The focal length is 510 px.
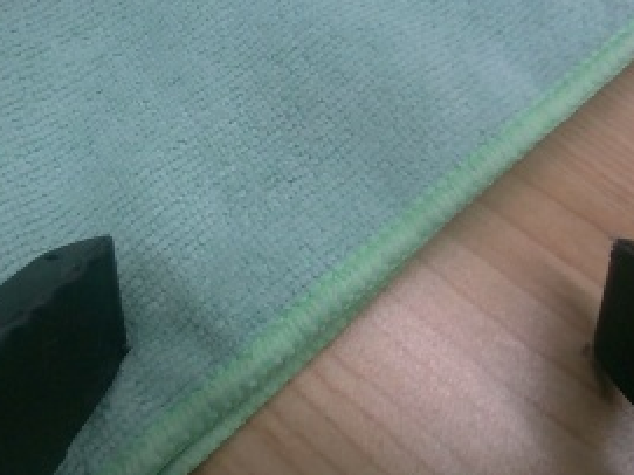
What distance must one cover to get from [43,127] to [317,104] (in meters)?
0.054

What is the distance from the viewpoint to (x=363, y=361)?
9.7 centimetres

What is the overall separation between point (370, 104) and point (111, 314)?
6.1 cm

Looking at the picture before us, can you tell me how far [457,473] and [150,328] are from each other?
58 mm

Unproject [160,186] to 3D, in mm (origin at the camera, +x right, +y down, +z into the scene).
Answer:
(-29, -10, 94)

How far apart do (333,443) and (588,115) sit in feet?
0.299

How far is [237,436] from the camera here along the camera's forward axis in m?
0.088

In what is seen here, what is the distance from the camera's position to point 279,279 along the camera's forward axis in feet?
0.289

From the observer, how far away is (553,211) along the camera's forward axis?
108 mm

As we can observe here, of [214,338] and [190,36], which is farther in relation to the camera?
[190,36]

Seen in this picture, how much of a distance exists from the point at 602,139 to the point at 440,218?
50 millimetres

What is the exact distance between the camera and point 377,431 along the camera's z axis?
9.2 cm

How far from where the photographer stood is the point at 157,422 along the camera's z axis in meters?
0.080

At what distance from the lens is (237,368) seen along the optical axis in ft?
0.271

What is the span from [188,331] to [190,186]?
27mm

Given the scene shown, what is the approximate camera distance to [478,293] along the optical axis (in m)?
0.102

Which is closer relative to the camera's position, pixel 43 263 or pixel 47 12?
pixel 43 263

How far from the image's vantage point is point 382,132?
0.098 meters

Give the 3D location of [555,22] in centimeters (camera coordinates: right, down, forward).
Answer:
(5.0, -4.5, 10.6)

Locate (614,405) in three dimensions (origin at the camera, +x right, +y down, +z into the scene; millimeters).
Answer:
(54, 31, 93)

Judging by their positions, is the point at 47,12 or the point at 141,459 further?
the point at 47,12
